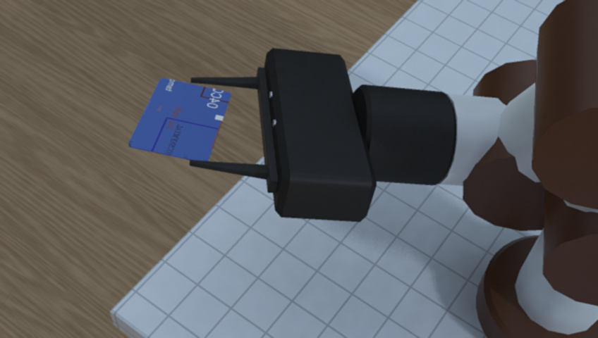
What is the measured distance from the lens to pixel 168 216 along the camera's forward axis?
5.388 ft

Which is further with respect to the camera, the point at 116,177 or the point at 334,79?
the point at 116,177

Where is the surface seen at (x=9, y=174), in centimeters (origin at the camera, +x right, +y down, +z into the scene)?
(-62.9, 1.3, 168.6)

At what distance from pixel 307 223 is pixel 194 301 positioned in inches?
4.81

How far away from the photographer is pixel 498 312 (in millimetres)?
606

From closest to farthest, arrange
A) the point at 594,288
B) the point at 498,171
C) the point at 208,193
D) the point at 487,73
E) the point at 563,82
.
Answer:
1. the point at 563,82
2. the point at 594,288
3. the point at 498,171
4. the point at 487,73
5. the point at 208,193

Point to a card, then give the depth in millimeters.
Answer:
(181, 120), 541 millimeters

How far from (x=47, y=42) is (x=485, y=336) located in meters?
1.586

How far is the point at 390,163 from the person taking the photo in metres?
0.544

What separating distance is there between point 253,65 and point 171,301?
52.76 inches

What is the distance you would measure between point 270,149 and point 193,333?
0.603 feet

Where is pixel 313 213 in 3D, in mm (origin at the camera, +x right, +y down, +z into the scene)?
(9, 29, 507)

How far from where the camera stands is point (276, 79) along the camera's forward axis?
1.863 ft

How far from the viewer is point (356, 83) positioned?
79.6 cm

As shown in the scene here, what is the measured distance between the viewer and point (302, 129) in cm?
52.6

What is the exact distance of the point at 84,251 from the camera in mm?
1581

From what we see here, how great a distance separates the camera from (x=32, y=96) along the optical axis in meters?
1.825

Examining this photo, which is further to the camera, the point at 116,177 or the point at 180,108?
the point at 116,177
